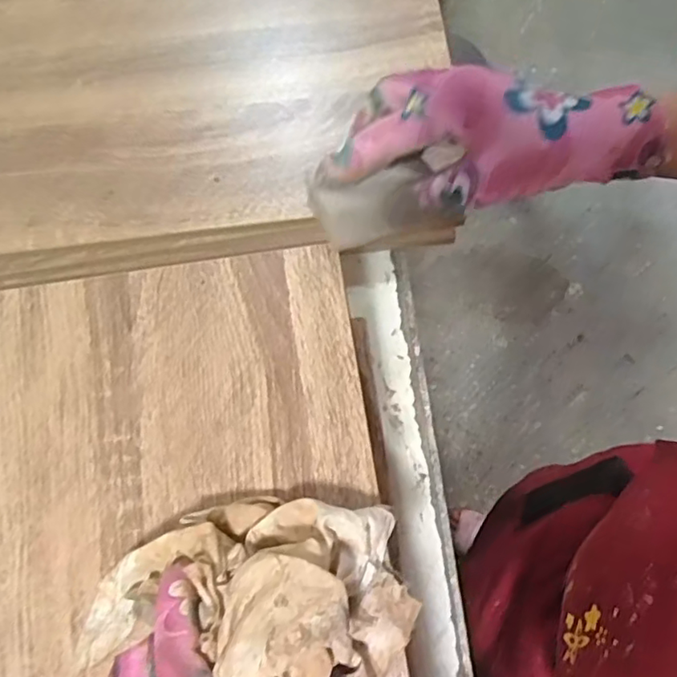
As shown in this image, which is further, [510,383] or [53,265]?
[510,383]

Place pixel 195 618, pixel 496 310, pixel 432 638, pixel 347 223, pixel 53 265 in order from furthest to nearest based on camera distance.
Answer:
1. pixel 496 310
2. pixel 53 265
3. pixel 432 638
4. pixel 347 223
5. pixel 195 618

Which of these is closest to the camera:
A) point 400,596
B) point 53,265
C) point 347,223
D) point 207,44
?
point 400,596

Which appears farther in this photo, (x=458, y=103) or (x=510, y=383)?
(x=510, y=383)

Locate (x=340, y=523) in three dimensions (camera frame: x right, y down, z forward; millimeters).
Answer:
(2, 92, 288)

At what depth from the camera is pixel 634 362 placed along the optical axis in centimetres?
142.9

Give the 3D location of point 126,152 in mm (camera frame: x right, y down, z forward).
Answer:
(-189, -164, 611)

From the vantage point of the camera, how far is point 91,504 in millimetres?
341

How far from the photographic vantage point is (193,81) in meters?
0.638

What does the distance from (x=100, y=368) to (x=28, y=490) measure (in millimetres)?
77

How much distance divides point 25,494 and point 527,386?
4.131ft

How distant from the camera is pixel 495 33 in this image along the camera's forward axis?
5.917ft

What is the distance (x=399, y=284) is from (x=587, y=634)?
1.242 feet

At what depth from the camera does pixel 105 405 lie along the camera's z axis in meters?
0.361

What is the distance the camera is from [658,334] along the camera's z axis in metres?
1.451

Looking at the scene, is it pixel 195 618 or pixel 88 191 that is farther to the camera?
pixel 88 191

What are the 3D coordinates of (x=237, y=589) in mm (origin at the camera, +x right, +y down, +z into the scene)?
(-43, 112, 259)

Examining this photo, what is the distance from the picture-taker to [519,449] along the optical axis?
1377 mm

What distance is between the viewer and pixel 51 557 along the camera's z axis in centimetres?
33.2

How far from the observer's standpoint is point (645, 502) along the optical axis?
0.276 m

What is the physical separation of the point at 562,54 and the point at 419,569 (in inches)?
69.69

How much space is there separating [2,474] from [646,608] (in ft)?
1.134

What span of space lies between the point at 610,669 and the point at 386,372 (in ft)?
1.117
